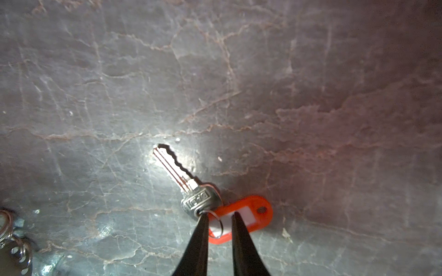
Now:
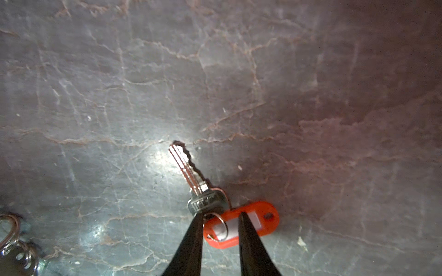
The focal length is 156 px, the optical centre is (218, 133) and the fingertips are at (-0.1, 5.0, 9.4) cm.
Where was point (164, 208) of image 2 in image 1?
[148, 202]
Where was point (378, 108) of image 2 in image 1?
[355, 94]
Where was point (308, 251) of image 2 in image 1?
[293, 243]
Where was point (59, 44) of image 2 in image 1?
[37, 41]
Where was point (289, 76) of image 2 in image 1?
[262, 63]
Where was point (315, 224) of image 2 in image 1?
[299, 215]
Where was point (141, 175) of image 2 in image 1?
[124, 168]
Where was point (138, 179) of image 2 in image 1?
[121, 172]
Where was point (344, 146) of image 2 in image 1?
[323, 134]
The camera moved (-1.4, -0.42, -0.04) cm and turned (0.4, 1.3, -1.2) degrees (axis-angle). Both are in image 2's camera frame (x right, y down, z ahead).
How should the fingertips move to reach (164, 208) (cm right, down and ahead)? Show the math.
Match in image 1: (148, 202)
Lens distortion: small
Without the rotation = (148, 202) rotated by (-0.4, -1.3, 1.2) degrees = (142, 203)
Disparity in x = 142 − 164 = -22 px
Pixels from centre = 142 − 218 = -76 px
Depth = (focal length × move right − pixels from centre × move ahead) / disparity = (156 × (-1.4) − (-76) × (-0.04)) / (-22) = (-218.4 − 3.04) / (-22) = -221.44 / (-22) = 10.1 cm
Right of the camera ≈ -3.5 cm
Down from the camera ≈ 4.5 cm
From the fingertips = (right, down, depth) − fingertips = (-3.5, 4.5, 10.1) − (-0.1, 5.0, 9.4) = (-3.4, -0.5, 0.7) cm
Between the fingers? maybe
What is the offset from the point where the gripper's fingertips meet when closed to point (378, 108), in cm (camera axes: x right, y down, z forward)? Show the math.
Match in image 1: (355, 94)
Lens distortion: small
Without the rotation = (355, 94) rotated by (-0.4, -1.3, 1.2) degrees = (349, 99)
Disparity in x = 349 − 378 = -29 px
Pixels from centre = 349 − 218 = 131 px
Depth = (focal length × move right − pixels from centre × move ahead) / disparity = (156 × (-1.4) − 131 × (-0.04)) / (-29) = (-218.4 − (-5.24)) / (-29) = -213.16 / (-29) = 7.4 cm
Right of the camera = (x − centre x) × depth / focal length = (378 − 218) × 7.4 / 156 = 7.6 cm
Down from the camera = (y − centre y) × depth / focal length = (108 − 133) × 7.4 / 156 = -1.2 cm
From the fingertips = (right, down, depth) − fingertips = (7.6, -1.2, 7.4) − (-0.1, 5.0, 9.4) = (7.7, -6.2, -2.0) cm
Between the fingers? no
